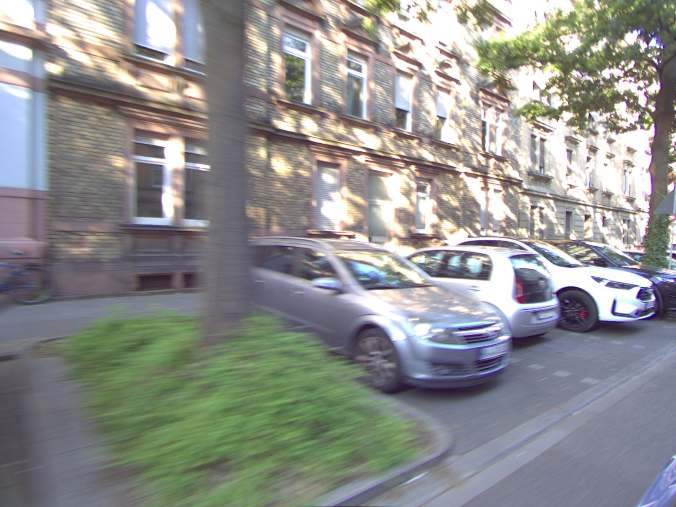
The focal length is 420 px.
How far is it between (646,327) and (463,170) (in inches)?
399

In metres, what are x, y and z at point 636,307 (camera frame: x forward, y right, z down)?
(6.97, 5.05, 0.88)

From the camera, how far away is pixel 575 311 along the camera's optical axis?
24.3 feet

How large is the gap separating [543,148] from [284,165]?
16.1 metres

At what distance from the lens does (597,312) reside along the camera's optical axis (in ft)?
23.5

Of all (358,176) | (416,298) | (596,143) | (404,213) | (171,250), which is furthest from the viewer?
(596,143)

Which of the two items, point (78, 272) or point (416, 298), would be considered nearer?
point (416, 298)

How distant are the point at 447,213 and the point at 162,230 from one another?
35.4 feet

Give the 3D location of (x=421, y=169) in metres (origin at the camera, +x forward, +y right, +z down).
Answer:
(15.29, 3.08, -2.98)

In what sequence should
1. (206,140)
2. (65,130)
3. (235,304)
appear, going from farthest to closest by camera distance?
(65,130) > (235,304) > (206,140)

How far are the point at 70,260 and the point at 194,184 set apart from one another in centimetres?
674

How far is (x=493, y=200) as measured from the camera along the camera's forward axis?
59.9 feet

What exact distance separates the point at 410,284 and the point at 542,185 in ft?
63.1

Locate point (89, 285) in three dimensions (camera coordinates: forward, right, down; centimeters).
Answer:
(859, -500, 62)

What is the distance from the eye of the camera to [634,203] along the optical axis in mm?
30642

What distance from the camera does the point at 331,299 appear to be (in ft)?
15.5

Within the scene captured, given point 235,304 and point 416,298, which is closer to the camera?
point 416,298

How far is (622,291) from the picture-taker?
6970mm

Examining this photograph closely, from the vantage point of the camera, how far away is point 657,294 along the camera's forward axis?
735 centimetres

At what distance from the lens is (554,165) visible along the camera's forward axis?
72.5ft

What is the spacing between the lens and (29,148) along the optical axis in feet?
26.6

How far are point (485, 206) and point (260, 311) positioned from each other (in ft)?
48.2

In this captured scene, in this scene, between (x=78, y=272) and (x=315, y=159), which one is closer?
(x=78, y=272)
